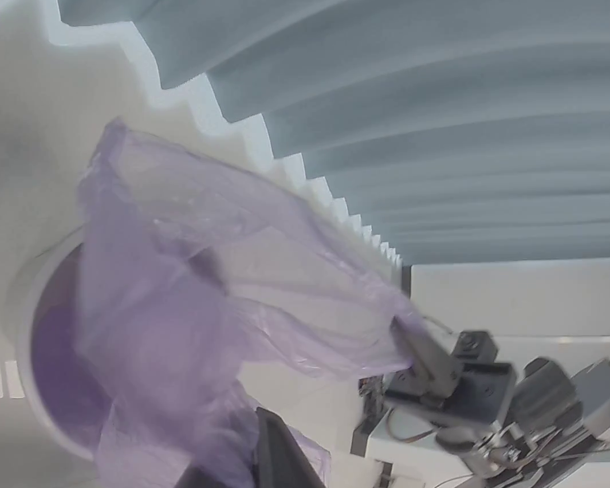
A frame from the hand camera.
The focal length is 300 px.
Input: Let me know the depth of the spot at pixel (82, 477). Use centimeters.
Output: 30.4cm
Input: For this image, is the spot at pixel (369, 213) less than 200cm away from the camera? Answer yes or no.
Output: yes
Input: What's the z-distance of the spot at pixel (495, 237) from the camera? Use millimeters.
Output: 1562mm
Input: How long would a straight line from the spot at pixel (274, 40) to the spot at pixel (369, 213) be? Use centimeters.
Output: 98.3cm
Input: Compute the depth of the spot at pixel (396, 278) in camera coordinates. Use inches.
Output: 94.2in
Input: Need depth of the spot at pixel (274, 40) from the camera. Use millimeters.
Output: 501mm
